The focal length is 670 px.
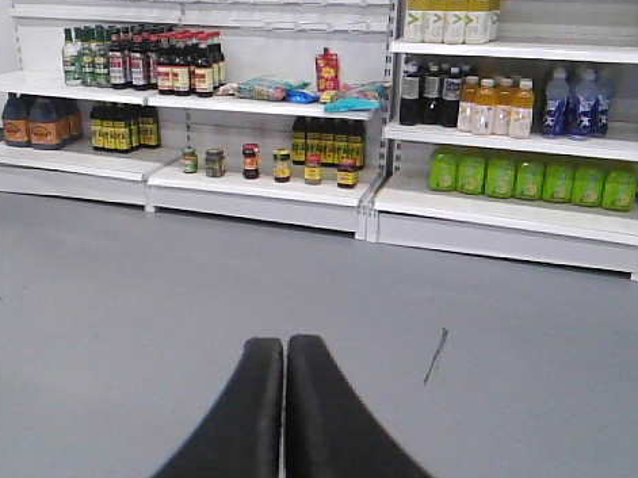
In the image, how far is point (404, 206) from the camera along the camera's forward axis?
2.39 m

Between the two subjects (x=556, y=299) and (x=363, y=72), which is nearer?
(x=556, y=299)

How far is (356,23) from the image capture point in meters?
2.55

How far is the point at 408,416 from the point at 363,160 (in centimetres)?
130.6

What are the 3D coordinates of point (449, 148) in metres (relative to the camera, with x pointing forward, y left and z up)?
(2.470, -0.472, 0.332)

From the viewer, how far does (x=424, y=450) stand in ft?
4.83

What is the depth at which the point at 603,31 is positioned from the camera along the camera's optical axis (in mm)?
2310

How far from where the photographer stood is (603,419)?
158.9cm

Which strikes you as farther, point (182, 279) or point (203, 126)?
point (203, 126)

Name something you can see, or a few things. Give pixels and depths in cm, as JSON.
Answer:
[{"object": "store shelves", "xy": [259, 184], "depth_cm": 257.3}]

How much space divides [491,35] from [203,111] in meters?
1.25

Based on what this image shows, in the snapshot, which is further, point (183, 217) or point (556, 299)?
point (183, 217)

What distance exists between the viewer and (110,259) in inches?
90.25

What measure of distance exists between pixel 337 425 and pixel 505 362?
1.79m

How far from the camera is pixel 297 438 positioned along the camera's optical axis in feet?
0.32

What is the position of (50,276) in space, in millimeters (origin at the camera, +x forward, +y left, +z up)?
(2170, 883, -126)

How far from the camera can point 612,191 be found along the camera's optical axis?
2.33m

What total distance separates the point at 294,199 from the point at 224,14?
2.795 feet
